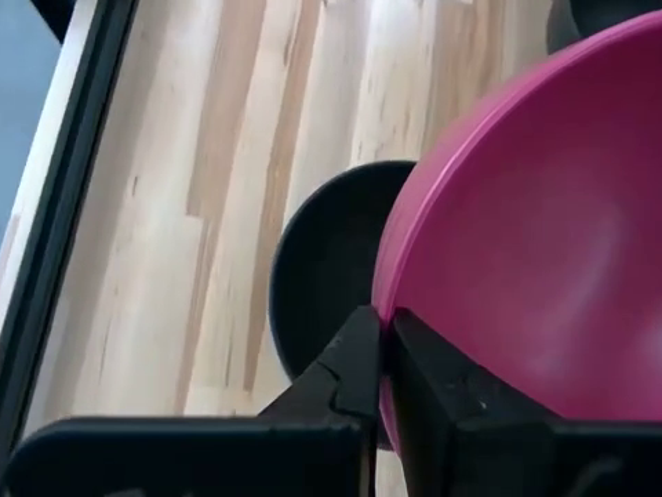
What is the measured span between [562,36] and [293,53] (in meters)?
0.21

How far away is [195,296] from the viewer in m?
0.33

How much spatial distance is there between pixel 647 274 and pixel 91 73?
376 millimetres

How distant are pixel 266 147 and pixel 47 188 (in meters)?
0.16

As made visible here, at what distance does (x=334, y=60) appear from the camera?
0.38 metres

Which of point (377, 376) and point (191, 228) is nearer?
point (377, 376)

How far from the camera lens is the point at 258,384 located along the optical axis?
1.050 ft

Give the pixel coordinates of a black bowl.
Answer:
(324, 269)

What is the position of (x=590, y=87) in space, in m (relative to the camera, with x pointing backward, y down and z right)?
(-0.126, -0.047, 0.075)

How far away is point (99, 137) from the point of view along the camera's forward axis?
34.1cm

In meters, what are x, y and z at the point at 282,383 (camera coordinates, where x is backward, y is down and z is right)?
(-0.322, 0.097, -0.035)

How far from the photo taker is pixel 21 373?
29.6 cm

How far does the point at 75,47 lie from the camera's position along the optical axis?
34.4cm

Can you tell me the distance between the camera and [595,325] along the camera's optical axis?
0.535ft

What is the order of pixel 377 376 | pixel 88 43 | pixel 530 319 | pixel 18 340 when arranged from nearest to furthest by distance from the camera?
pixel 377 376 → pixel 530 319 → pixel 18 340 → pixel 88 43

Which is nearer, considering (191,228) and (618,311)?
(618,311)

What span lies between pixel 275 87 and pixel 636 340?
1.014 feet

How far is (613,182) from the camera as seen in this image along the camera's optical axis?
153mm
